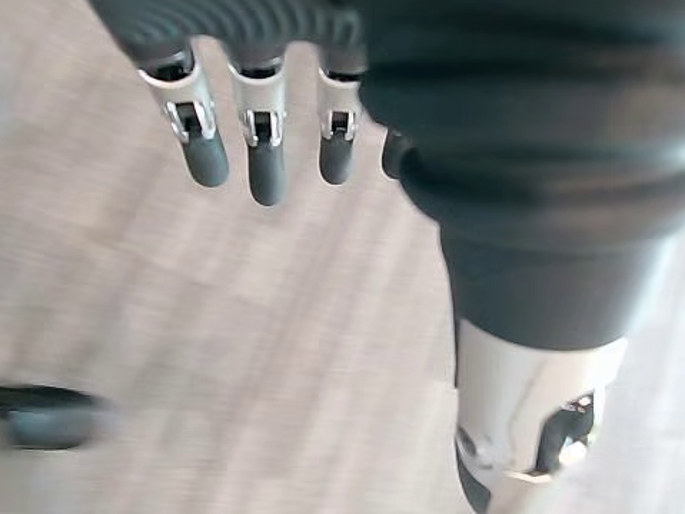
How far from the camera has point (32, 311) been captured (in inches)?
20.30

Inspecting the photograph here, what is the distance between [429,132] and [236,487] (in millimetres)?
701

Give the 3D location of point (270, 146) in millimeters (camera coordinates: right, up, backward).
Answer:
(-26, 40, -157)

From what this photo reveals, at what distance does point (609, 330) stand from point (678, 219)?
0.018 m

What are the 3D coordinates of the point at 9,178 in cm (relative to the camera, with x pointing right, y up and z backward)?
(-40.1, 9.4, -51.2)

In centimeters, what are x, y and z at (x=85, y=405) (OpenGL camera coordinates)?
(-32.8, -18.9, -53.4)

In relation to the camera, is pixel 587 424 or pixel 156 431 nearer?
pixel 587 424

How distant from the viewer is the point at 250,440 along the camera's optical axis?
64.8cm

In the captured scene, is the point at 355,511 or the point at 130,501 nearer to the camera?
the point at 130,501

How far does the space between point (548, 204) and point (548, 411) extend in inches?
1.47

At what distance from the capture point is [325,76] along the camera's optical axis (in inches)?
5.92

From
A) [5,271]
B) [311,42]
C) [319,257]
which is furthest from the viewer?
[319,257]

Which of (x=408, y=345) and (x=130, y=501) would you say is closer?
(x=130, y=501)

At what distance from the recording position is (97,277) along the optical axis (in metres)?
0.554

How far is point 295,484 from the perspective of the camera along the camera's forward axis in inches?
26.82

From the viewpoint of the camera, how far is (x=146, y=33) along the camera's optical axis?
70 mm

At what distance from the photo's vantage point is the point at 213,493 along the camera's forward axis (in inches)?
24.26

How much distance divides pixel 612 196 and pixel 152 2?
0.221 feet

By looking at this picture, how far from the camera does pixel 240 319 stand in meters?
0.649

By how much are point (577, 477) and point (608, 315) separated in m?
1.213

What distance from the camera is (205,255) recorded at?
0.627 m

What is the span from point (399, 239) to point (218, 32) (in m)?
0.748

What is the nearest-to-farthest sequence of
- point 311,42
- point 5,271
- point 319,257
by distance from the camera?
point 311,42 < point 5,271 < point 319,257
